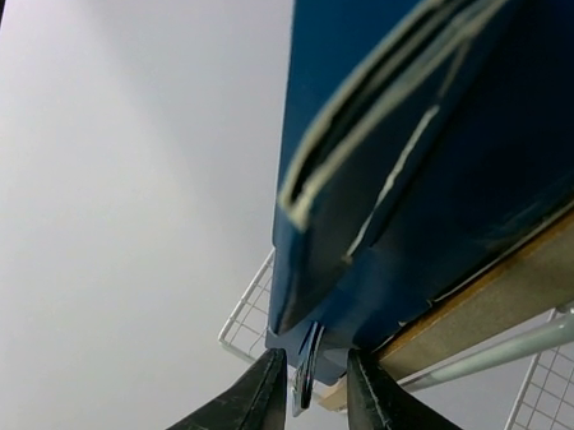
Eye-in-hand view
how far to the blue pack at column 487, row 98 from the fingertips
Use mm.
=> 113
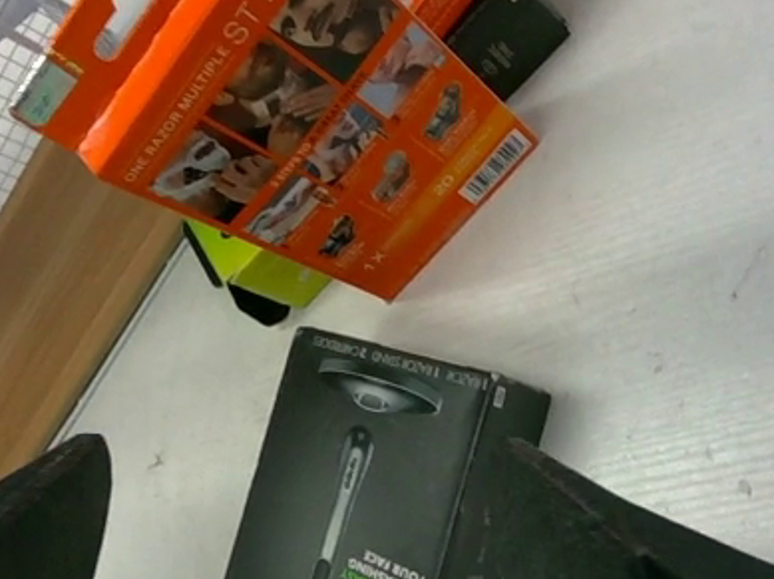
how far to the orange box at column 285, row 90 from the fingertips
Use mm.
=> 142
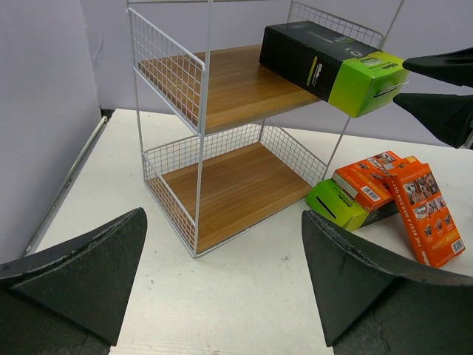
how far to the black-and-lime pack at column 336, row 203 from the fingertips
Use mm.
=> 434
